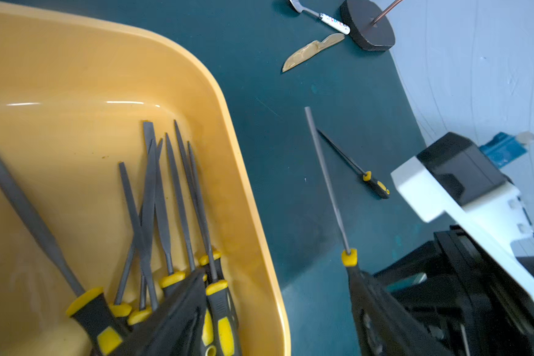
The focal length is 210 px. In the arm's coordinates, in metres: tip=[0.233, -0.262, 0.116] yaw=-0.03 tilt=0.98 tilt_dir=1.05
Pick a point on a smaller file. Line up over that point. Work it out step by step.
Smaller file: at (356, 166)
Where the gripper would land: (217, 269)
Gap right in the picture ≈ 0.217 m
Gap up in the picture ≈ 0.131 m
Picture right, in the arm's axes = (cos(yaw), sin(yaw)) = (cos(-0.03), sin(-0.03)) = (1.000, -0.030)
Picture up, in the arm's axes = (-sin(yaw), cos(yaw)) = (0.030, 1.000)
Move = gap right × picture right + gap up × picture up = 0.217 × (1.000, -0.030) + 0.131 × (0.030, 1.000) = (0.221, 0.124) m
Goal = tip + move = (0.233, -0.262) + (0.221, 0.124) = (0.454, -0.138) m
Distance to move = √(0.221² + 0.124²) = 0.253 m
Lined up before the move (within 0.02 m)? 0.253 ≥ 0.02, so no
